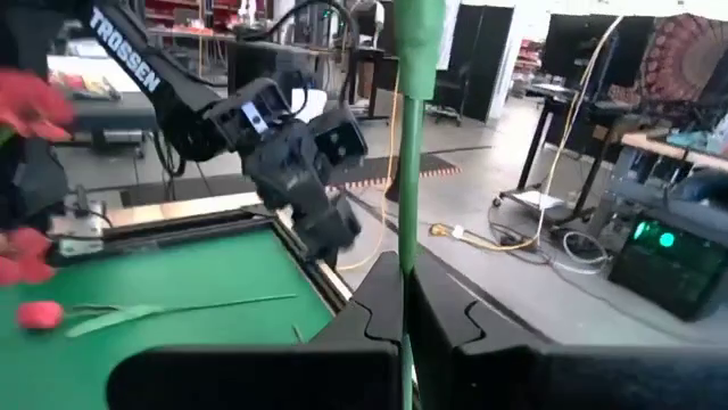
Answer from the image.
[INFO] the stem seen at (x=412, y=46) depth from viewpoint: 79 millimeters
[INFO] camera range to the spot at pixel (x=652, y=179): 2492 millimeters
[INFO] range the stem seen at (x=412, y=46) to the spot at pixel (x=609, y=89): 3012 millimeters
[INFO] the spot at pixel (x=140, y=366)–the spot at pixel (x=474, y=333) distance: 48 millimeters
